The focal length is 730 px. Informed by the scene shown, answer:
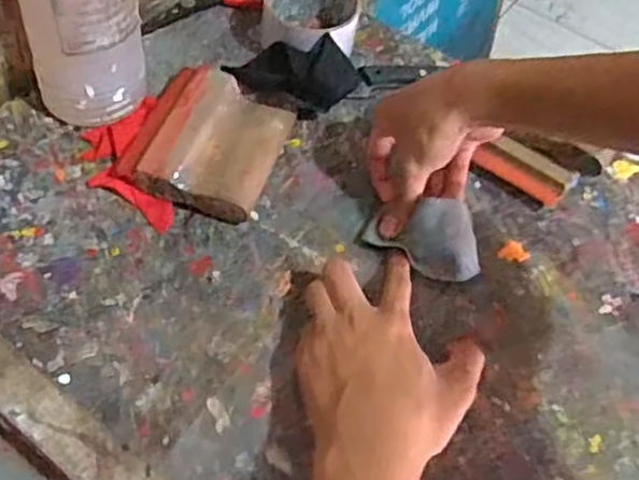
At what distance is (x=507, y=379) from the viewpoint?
49.7 cm

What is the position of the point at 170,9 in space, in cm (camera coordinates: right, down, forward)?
(-13.3, -20.6, 63.6)

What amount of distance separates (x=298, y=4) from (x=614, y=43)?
131.3 cm

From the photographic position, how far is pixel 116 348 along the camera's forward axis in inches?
18.59

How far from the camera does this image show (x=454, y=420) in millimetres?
422

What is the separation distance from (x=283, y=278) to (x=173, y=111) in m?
0.16

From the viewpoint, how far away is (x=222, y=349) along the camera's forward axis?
480 millimetres

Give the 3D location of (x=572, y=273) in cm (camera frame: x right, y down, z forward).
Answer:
(18.3, 2.4, 54.6)

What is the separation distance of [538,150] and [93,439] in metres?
0.38

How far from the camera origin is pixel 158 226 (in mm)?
525

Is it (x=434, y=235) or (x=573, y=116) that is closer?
(x=573, y=116)

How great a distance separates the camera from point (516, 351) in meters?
0.51

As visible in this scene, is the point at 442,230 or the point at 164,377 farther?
the point at 442,230

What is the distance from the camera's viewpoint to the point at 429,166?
496 millimetres

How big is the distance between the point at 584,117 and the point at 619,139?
0.02m

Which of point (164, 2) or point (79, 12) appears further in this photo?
point (164, 2)

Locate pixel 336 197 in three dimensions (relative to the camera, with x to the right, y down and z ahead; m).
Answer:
(0.012, -0.033, 0.562)

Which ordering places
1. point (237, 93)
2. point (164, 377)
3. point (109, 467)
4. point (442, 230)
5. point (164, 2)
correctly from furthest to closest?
point (164, 2) → point (237, 93) → point (442, 230) → point (164, 377) → point (109, 467)

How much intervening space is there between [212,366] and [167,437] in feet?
0.17

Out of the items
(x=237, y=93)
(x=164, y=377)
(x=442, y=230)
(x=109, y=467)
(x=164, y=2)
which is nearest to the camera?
(x=109, y=467)

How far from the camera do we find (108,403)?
0.45m

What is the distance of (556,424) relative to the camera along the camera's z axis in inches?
19.06

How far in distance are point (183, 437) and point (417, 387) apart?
144mm
